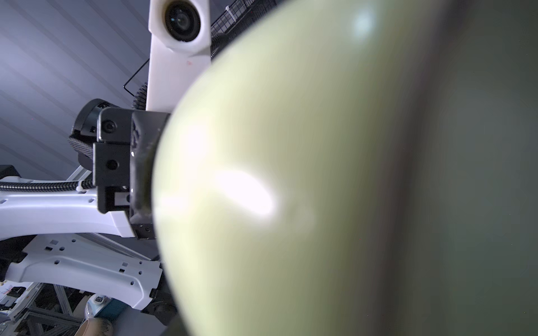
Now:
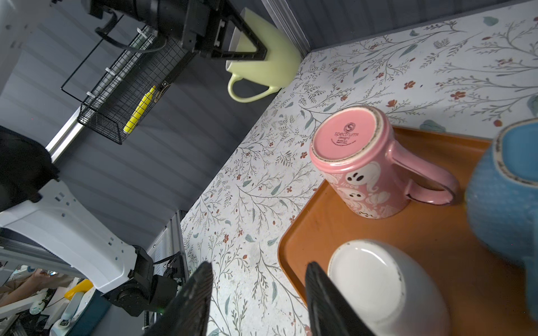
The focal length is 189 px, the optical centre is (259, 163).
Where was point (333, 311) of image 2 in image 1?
on the gripper
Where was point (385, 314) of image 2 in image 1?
out of view
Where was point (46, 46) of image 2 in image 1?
[115, 44]
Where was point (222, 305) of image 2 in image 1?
out of view
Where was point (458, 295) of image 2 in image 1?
out of view
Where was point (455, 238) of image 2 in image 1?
out of view
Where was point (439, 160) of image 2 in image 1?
out of view
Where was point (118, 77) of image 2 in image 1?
hidden
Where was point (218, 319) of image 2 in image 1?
out of view
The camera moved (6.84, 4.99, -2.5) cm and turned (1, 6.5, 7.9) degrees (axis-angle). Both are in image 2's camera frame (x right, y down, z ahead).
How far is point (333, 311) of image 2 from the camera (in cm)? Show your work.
In image 1: it moves with the camera, so can't triangulate
Estimated depth ≈ 6.6 cm
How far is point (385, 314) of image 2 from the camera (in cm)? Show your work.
In image 1: out of view, so can't triangulate
Estimated depth ≈ 12.2 cm
